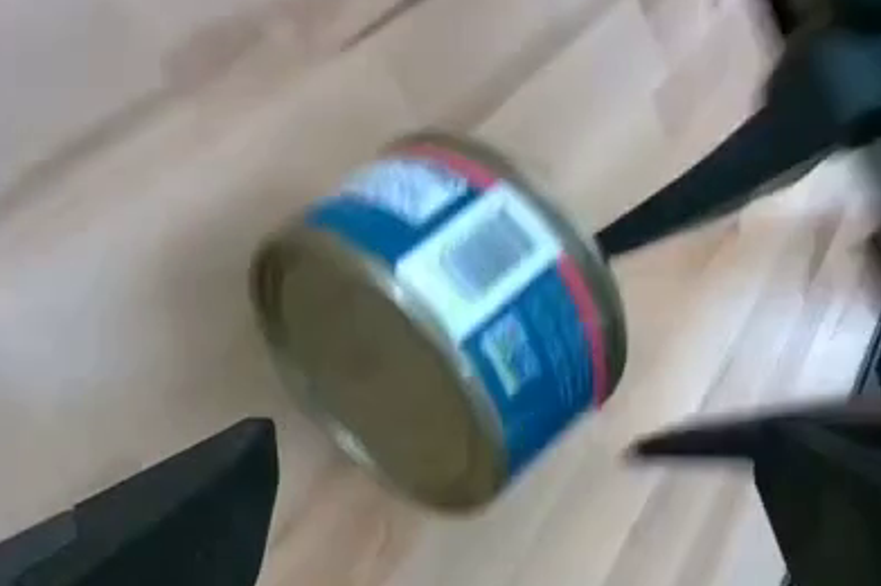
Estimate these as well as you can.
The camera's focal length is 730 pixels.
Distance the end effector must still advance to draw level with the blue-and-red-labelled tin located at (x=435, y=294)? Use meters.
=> 0.03
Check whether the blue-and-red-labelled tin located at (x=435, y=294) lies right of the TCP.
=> no
